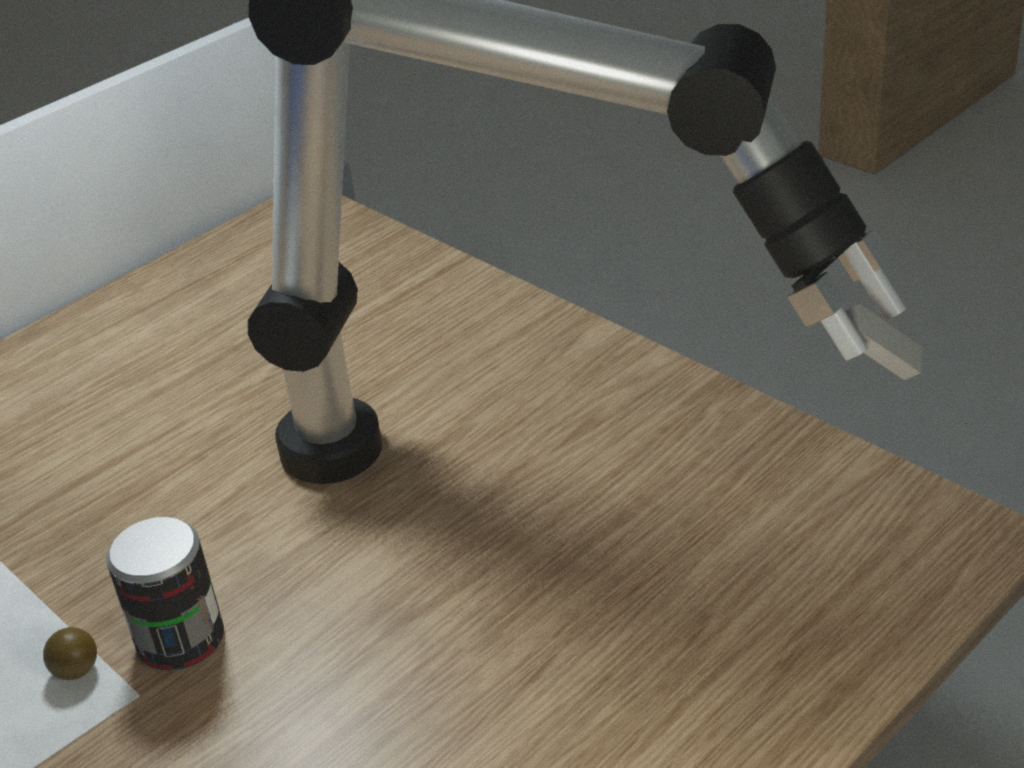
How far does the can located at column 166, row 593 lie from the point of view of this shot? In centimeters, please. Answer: 115.0 centimetres
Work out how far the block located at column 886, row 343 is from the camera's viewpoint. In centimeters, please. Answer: 116.9 centimetres
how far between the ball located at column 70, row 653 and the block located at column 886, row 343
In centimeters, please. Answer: 69.9 centimetres
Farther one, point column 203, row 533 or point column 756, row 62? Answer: Point column 203, row 533
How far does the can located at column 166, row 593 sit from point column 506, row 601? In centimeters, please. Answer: 28.1 centimetres
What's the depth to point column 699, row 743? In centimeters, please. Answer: 110.6 centimetres
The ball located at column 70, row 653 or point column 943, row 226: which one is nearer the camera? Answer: The ball located at column 70, row 653
